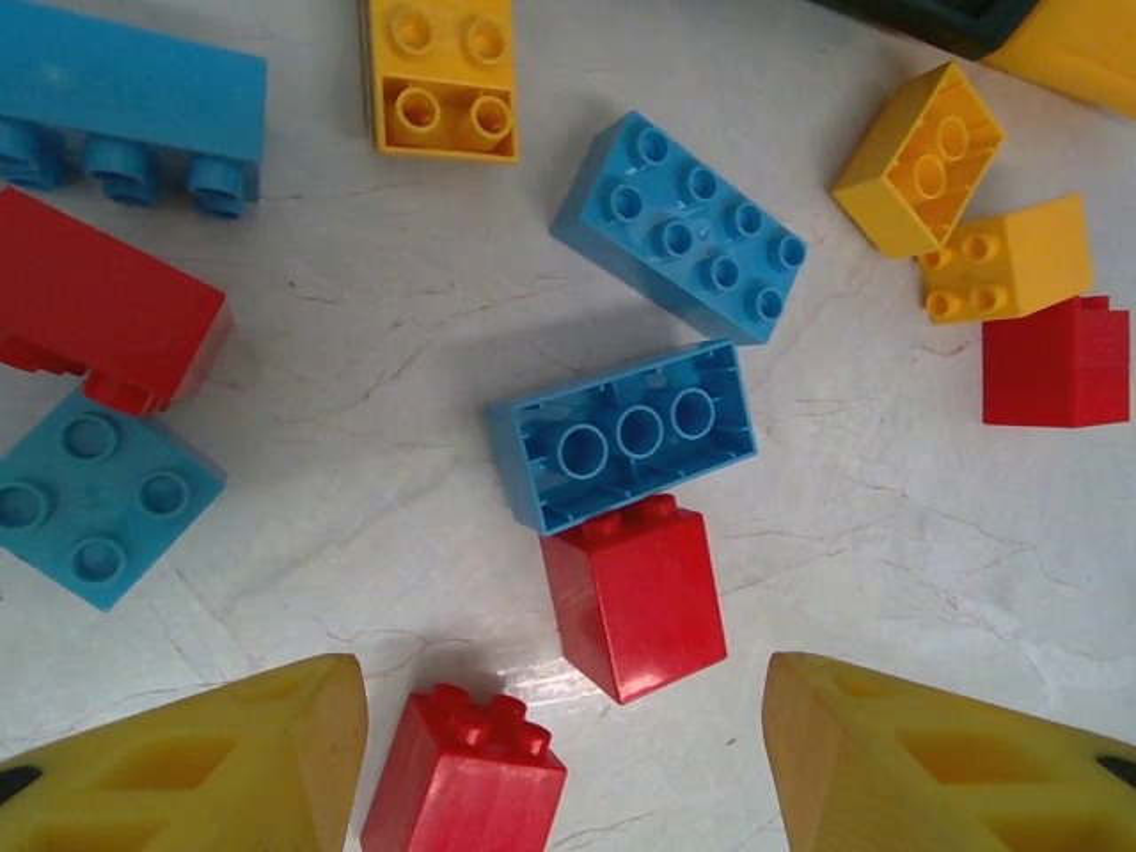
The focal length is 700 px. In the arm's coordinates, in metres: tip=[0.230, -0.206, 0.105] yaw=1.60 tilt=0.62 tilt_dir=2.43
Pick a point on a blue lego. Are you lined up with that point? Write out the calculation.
Blue lego: at (648, 213)
Where the gripper would land if it went straight down: (406, 568)
Offset right in the image ≈ 0.055 m
Offset up in the image ≈ 0.087 m
Image right, in the arm's axes = (cos(yaw), sin(yaw)) = (cos(1.60), sin(1.60)) = (-0.029, 1.000)
Image up, in the arm's axes = (-sin(yaw), cos(yaw)) = (-1.000, -0.029)
Move = offset right × image right + offset up × image up = 0.055 × (-0.029, 1.000) + 0.087 × (-1.000, -0.029) = (-0.089, 0.052) m
Target = tip + move = (0.230, -0.206) + (-0.089, 0.052) = (0.141, -0.154) m
Length of the move = √((-0.089)² + 0.052²) = 0.103 m
Lined up (within 0.02 m)? 0.103 ≥ 0.02, so no
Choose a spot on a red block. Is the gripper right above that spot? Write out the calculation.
Red block: at (93, 306)
Where the gripper would land if it went straight down: (406, 568)
Offset right in the image ≈ -0.058 m
Offset up in the image ≈ 0.054 m
Image right, in the arm's axes = (cos(yaw), sin(yaw)) = (cos(1.60), sin(1.60)) = (-0.029, 1.000)
Image up, in the arm's axes = (-sin(yaw), cos(yaw)) = (-1.000, -0.029)
Move = offset right × image right + offset up × image up = -0.058 × (-0.029, 1.000) + 0.054 × (-1.000, -0.029) = (-0.052, -0.060) m
Target = tip + move = (0.230, -0.206) + (-0.052, -0.060) = (0.178, -0.266) m
Length of the move = √((-0.052)² + (-0.060)²) = 0.079 m
Lined up (within 0.02 m)? 0.079 ≥ 0.02, so no
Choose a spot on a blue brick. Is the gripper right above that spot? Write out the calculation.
Blue brick: at (593, 444)
Where the gripper would land if it went straight down: (406, 568)
Offset right in the image ≈ 0.040 m
Offset up in the image ≈ 0.030 m
Image right, in the arm's axes = (cos(yaw), sin(yaw)) = (cos(1.60), sin(1.60)) = (-0.029, 1.000)
Image up, in the arm's axes = (-sin(yaw), cos(yaw)) = (-1.000, -0.029)
Move = offset right × image right + offset up × image up = 0.040 × (-0.029, 1.000) + 0.030 × (-1.000, -0.029) = (-0.031, 0.039) m
Target = tip + move = (0.230, -0.206) + (-0.031, 0.039) = (0.199, -0.167) m
Length of the move = √((-0.031)² + 0.039²) = 0.050 m
Lined up (within 0.02 m)? 0.050 ≥ 0.02, so no
